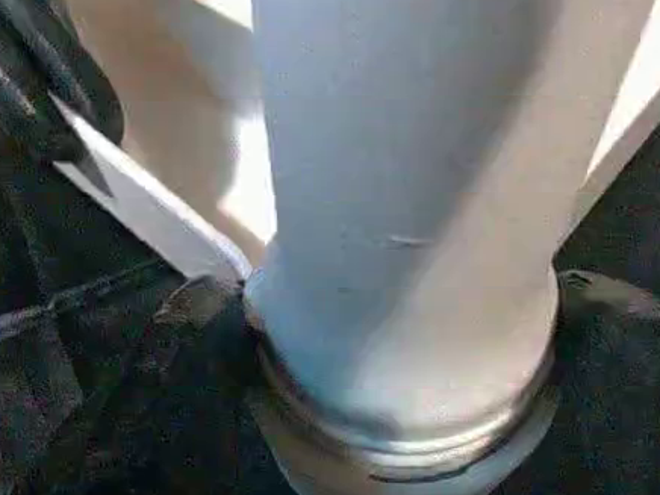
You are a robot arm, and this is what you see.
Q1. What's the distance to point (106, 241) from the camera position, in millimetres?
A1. 174 millimetres.

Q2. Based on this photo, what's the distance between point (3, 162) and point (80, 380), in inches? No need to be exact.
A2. 3 inches.

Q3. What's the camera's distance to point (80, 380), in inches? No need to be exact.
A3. 6 inches.

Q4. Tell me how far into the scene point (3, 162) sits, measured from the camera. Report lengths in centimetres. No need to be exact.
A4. 19 centimetres.

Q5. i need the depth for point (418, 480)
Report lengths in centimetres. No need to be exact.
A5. 8 centimetres.

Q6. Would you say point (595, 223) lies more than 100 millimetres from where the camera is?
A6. Yes.

